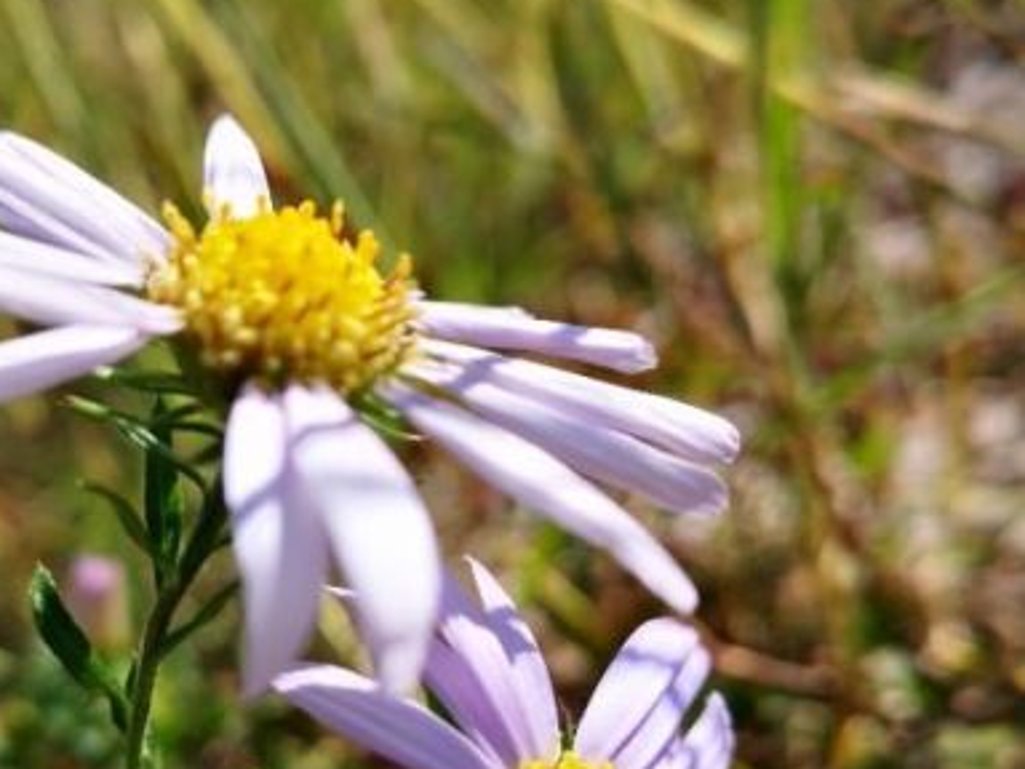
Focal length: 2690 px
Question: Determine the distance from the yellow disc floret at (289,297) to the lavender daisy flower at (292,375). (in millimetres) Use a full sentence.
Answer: The segment joining the yellow disc floret at (289,297) and the lavender daisy flower at (292,375) has a length of 3 millimetres.

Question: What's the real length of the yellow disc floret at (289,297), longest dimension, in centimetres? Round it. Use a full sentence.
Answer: In the real world, the longest dimension of the yellow disc floret at (289,297) is about 1 centimetre.

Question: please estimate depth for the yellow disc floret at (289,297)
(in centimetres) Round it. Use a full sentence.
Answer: The z-distance from the camera to the yellow disc floret at (289,297) is 11 centimetres.

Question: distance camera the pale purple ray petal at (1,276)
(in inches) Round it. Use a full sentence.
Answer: The distance from the camera to the pale purple ray petal at (1,276) is 4 inches.

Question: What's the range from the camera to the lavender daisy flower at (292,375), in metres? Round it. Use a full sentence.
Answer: In camera coordinates, the lavender daisy flower at (292,375) has a depth of 0.11 metres.

